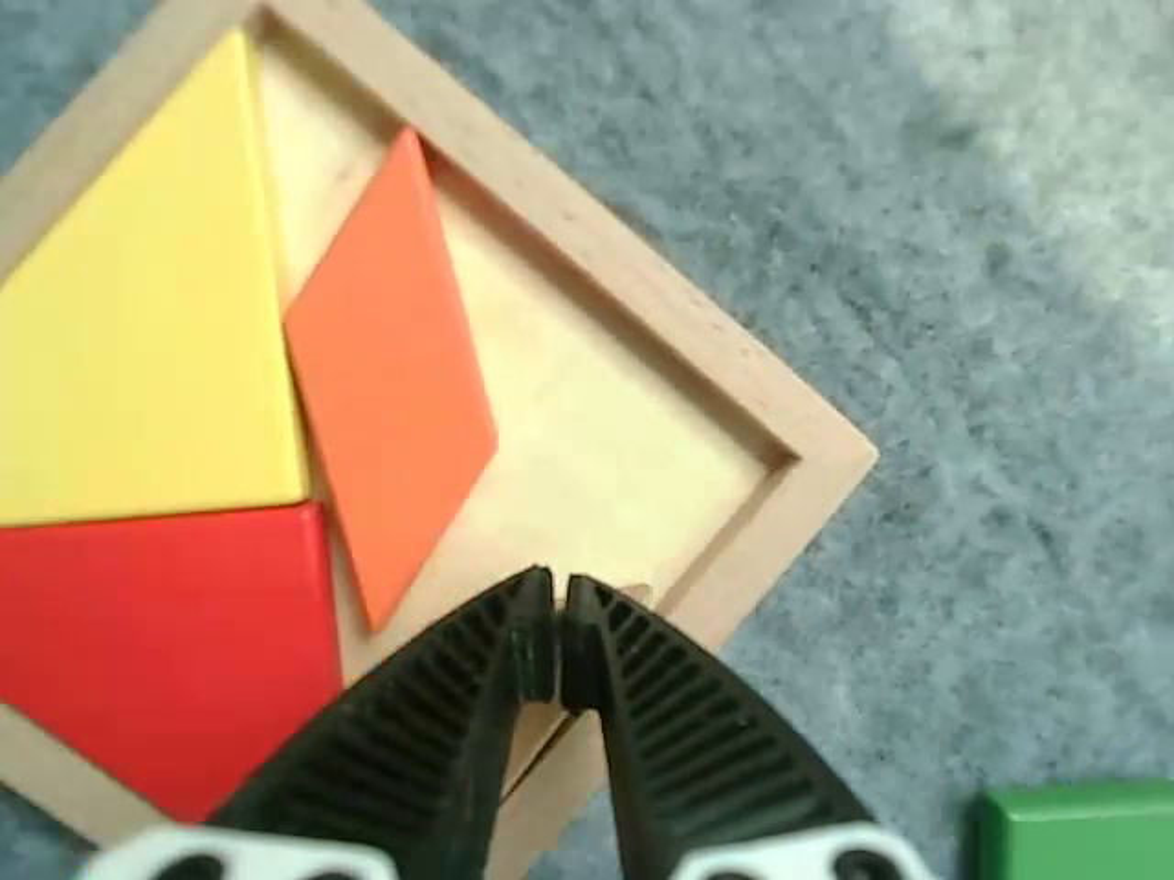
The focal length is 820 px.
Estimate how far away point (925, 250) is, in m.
0.137
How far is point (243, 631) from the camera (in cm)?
12.0
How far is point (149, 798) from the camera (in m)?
0.120
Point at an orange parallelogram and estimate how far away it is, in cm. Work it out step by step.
Position in the image: (387, 429)
Endpoints: (301, 401), (476, 357)
Apparent size = sqrt((476 - 301)^2 + (401 - 357)^2) = 180 px
Actual size ≈ 2.5 cm
Depth = focal length * actual size / apparent size = 820 * 2.5 / 180 = 11.4 cm
